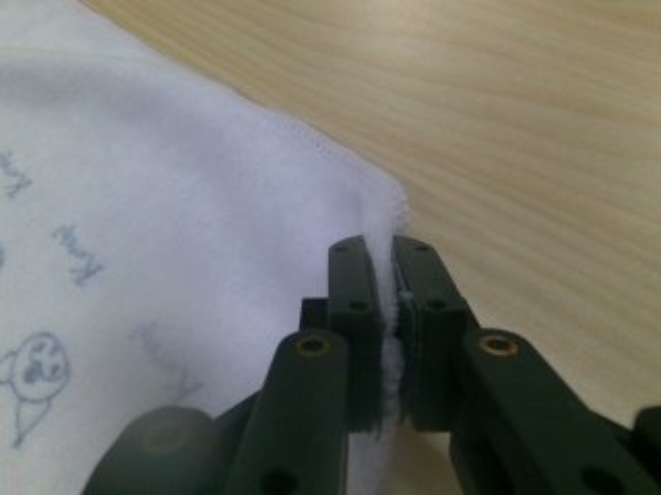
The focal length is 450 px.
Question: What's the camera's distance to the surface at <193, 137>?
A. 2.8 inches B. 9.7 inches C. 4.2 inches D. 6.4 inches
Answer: D.

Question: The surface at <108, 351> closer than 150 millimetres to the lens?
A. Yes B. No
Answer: A.

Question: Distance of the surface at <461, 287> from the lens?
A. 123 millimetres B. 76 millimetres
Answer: A.

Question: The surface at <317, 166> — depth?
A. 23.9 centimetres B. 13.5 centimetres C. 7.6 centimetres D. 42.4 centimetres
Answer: B.

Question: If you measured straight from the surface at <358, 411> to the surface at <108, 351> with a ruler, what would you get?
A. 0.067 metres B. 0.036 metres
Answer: A.

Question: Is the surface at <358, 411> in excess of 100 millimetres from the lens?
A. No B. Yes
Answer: A.

